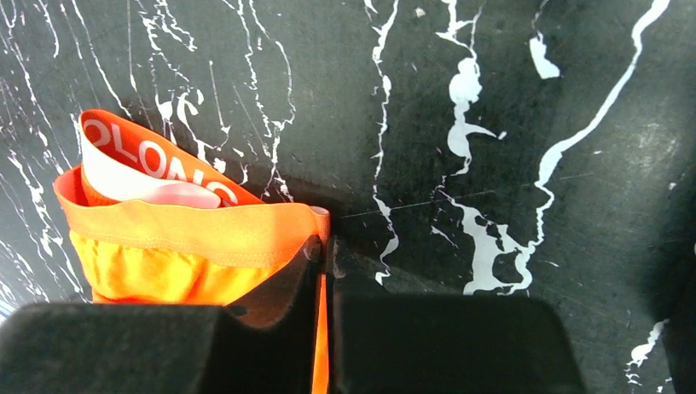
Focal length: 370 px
Query: Quick one: depth of the surface at column 241, row 200, in cm? Format: JSON
Result: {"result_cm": 16.5}
Query: Is the surface at column 41, row 265 at a shallower depth than the surface at column 469, row 163? Format: JSON
Result: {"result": false}
Query: Camera-to-surface at column 608, row 339 range, in cm? Format: JSON
Result: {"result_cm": 12.2}
Query: How far from the camera would you say the surface at column 308, row 183 is, in cm? Format: JSON
Result: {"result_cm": 14.6}
Query: Please give distance of the surface at column 41, row 265 from the surface at column 469, row 163. (Unit: cm) Format: JSON
Result: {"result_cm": 42.2}
Query: I'm trying to tell which is farther from the camera, the surface at column 237, row 178 or the surface at column 524, row 42. Format: JSON
Result: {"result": "surface at column 237, row 178"}
Query: Judging from the image, how far is the surface at column 241, row 200 from the surface at column 524, row 42, in cm? Format: JSON
Result: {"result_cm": 12.3}
Query: Find the distance between the surface at column 237, row 178 and the surface at column 608, row 339. (Unit: cm) Format: JSON
Result: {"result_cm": 15.2}
